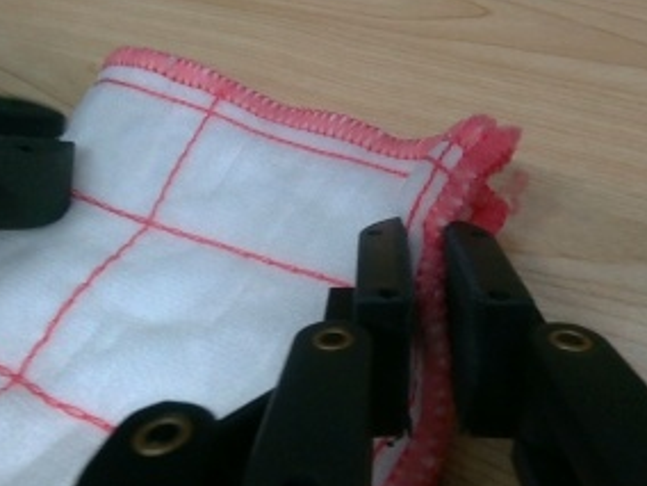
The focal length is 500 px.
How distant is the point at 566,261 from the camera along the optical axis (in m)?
0.11

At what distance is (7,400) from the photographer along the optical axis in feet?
0.32

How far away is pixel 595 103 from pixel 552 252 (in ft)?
0.15

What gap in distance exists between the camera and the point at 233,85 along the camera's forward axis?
0.445ft

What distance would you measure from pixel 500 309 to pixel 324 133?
0.226ft

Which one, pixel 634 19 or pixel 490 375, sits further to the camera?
pixel 634 19

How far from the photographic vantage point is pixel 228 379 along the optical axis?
0.09m

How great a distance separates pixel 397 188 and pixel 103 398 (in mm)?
70

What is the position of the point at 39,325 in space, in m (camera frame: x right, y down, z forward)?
(-0.056, 0.016, 0.105)

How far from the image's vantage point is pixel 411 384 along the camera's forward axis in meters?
0.08

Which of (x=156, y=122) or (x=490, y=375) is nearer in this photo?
(x=490, y=375)

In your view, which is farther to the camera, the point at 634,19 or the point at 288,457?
the point at 634,19

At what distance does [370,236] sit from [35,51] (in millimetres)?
169

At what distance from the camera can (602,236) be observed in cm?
10.8

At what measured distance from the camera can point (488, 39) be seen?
0.473 ft

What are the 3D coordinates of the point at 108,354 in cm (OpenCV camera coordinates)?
(-4.1, 2.1, 9.9)

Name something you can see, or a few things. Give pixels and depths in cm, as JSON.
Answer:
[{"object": "red hem", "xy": [436, 286], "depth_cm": 8.8}]

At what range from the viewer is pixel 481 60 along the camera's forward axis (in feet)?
0.46
